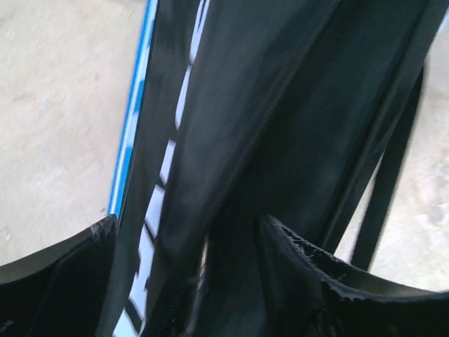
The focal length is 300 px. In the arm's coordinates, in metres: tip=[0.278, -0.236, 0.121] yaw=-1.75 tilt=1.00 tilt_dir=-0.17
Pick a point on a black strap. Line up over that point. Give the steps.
Black strap: at (393, 157)
Where the gripper would land: (201, 223)
Error right in the image ≈ 0.168 m
Error up in the image ≈ 0.057 m
Image right, in the arm's axes = (cos(yaw), sin(yaw)) = (cos(-1.75), sin(-1.75)) = (-0.178, -0.984)
Image up, in the arm's axes = (-sin(yaw), cos(yaw)) = (0.984, -0.178)
Move = error right · image right + error up · image up = 0.168 · (-0.178, -0.984) + 0.057 · (0.984, -0.178) = (0.026, -0.175) m
Goal = tip + move = (0.278, -0.236) + (0.026, -0.175) = (0.304, -0.411) m
Distance to move = √(0.026² + (-0.175)²) = 0.177 m
Already lined up (within 0.02 m)? 0.177 ≥ 0.02, so no
